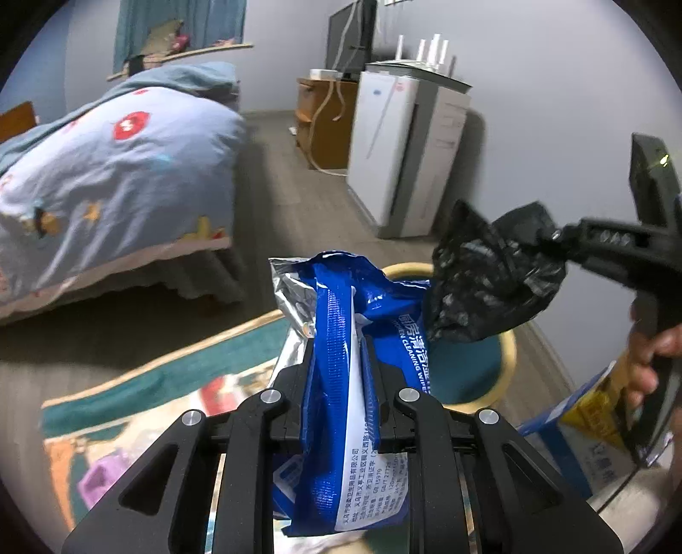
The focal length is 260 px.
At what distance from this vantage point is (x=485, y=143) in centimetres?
66.8

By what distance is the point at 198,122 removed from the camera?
1.044 feet

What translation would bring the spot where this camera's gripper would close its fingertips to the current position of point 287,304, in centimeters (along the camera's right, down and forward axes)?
(-2.9, -2.2, 1.2)

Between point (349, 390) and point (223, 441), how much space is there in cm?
5.2

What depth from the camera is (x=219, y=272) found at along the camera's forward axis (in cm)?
51.9

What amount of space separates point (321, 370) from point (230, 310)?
599 mm

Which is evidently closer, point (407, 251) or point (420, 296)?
point (420, 296)

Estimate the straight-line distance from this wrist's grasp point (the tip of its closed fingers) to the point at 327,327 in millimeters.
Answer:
19

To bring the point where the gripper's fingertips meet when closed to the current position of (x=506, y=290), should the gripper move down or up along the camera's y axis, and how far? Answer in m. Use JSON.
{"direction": "up", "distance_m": 0.027}

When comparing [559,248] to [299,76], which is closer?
[559,248]

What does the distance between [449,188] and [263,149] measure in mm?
1247

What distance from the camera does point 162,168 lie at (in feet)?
0.965

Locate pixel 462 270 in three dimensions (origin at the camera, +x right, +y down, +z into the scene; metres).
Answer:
(0.109, -0.010, 0.219)

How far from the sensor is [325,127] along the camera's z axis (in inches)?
44.99

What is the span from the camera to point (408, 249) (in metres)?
0.906

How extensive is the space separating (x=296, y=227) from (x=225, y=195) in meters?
0.564

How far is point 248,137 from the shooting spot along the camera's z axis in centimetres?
175.6

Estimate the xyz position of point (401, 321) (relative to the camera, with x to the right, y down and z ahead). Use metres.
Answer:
(0.034, 0.022, 0.146)

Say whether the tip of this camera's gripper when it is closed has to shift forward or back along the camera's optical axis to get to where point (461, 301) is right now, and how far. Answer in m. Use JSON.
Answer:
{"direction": "forward", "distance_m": 0.084}

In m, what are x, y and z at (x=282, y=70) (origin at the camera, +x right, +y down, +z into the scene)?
(-0.615, -2.201, 2.024)

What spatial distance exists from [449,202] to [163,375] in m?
1.006

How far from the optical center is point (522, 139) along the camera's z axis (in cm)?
52.9

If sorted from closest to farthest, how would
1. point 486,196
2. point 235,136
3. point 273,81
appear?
point 235,136, point 486,196, point 273,81

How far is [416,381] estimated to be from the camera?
0.127 metres

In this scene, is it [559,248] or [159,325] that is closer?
[559,248]

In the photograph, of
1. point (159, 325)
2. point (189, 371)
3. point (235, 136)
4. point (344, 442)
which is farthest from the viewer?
point (159, 325)

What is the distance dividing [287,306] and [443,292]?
0.153 meters
